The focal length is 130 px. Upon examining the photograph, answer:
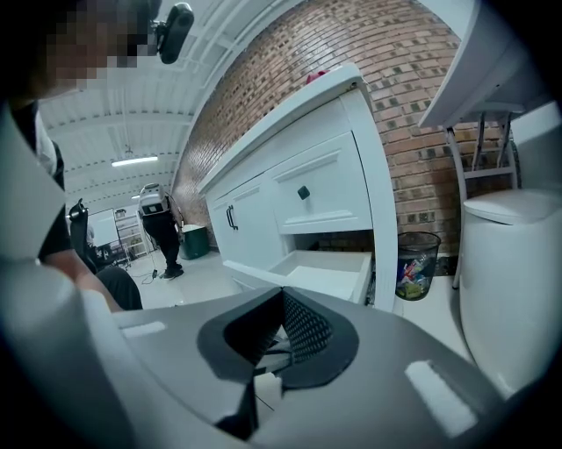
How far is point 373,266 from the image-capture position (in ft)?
0.999

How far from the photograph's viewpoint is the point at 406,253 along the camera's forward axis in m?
0.547

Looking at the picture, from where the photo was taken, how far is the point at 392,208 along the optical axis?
0.743 feet

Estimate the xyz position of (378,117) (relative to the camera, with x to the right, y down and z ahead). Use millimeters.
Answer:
(487, -548, 483)

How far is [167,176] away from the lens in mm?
3640

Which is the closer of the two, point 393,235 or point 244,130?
point 393,235

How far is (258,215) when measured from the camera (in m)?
0.507

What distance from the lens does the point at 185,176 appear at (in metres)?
2.705

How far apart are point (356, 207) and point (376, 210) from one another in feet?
0.148

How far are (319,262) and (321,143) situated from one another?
1.119 ft

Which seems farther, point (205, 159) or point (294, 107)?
point (205, 159)

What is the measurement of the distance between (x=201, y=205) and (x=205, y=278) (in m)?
1.486

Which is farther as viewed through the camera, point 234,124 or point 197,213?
point 197,213

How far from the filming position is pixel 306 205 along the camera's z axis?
365mm

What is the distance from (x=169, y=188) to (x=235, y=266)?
5.991 metres

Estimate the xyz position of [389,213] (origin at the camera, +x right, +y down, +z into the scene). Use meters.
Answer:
(0.219, -0.022, 0.233)

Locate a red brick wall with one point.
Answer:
(351, 53)

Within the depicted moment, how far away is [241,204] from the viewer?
0.569 m
